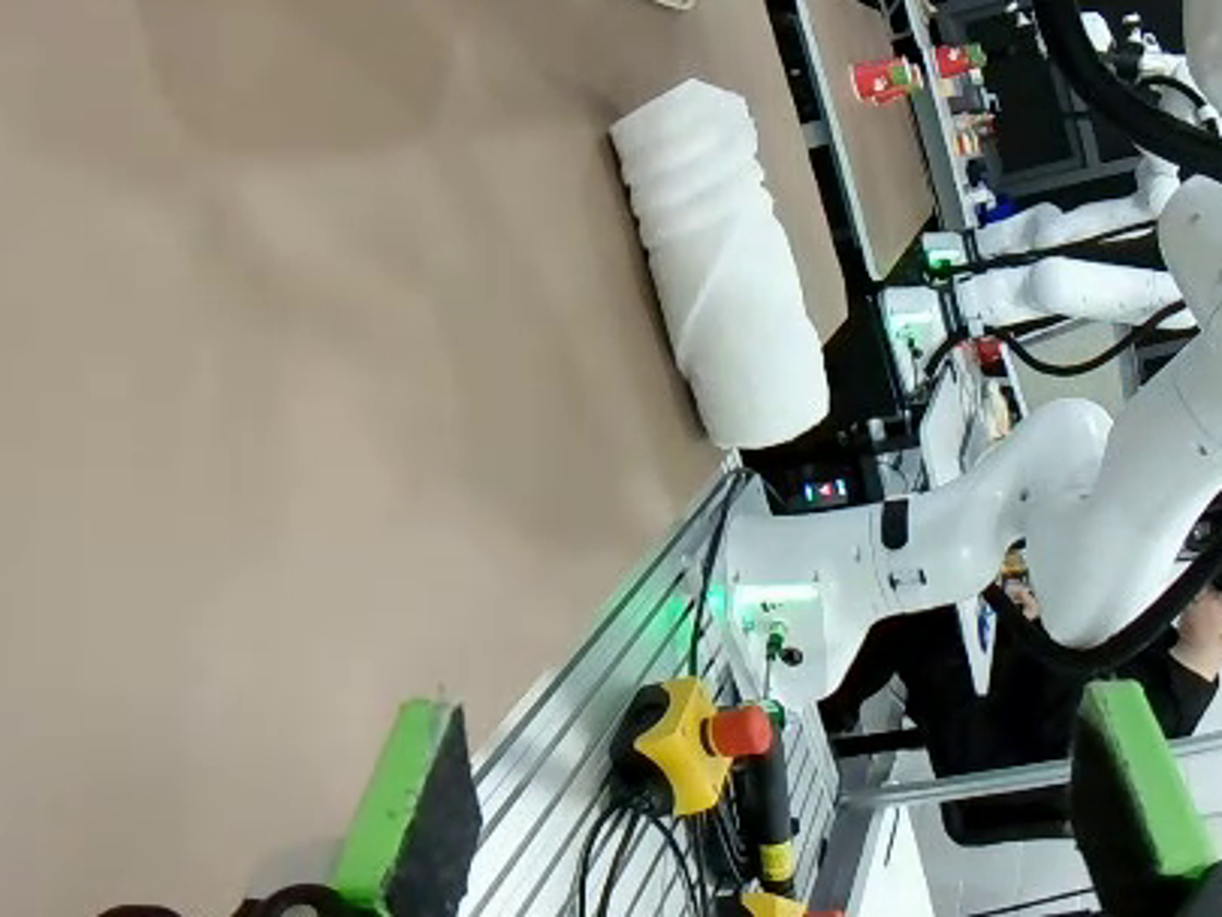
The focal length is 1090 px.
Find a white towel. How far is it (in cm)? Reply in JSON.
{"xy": [734, 263], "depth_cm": 60.8}
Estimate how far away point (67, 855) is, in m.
0.21
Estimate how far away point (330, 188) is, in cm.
36.5
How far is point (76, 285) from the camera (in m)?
0.25
